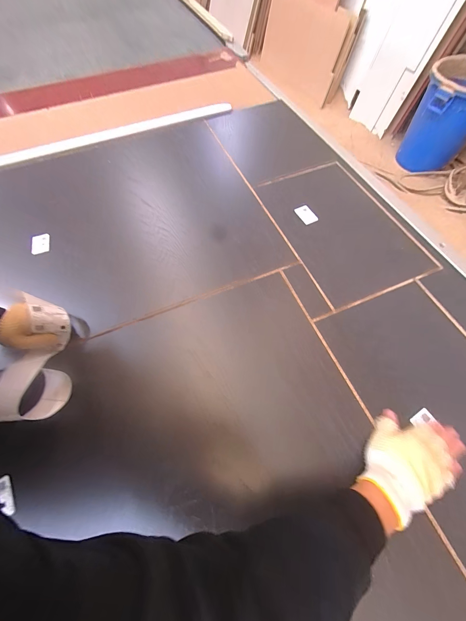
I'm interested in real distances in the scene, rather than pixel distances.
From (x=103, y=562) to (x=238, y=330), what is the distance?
377 mm

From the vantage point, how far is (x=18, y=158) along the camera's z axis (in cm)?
77.1

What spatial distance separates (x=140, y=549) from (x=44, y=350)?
0.430 m

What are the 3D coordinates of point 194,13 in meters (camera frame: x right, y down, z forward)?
(-0.217, -1.674, 1.332)

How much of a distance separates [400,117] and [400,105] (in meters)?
0.073

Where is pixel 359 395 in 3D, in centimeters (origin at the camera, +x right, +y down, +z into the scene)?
(23.9, 16.1, 44.6)

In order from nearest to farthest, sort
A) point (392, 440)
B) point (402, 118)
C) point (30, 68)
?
point (392, 440)
point (30, 68)
point (402, 118)

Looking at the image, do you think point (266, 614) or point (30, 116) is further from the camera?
point (30, 116)

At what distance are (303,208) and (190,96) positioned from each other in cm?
86.2

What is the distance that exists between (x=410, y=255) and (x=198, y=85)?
113.2 cm

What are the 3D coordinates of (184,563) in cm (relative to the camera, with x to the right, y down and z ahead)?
(-4.3, 22.5, 21.0)

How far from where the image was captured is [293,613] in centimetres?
22.1

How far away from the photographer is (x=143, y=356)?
500 millimetres

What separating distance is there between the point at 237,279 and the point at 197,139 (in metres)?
0.649

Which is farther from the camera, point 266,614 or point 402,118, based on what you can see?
point 402,118

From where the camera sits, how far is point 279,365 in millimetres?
481

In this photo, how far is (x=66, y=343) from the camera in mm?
504

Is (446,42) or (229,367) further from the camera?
(446,42)

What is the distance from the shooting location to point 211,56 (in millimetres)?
1077

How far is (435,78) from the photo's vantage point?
1.494m

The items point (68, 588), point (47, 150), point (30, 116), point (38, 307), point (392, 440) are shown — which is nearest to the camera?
point (68, 588)

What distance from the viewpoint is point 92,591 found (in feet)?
0.642

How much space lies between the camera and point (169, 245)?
614 millimetres
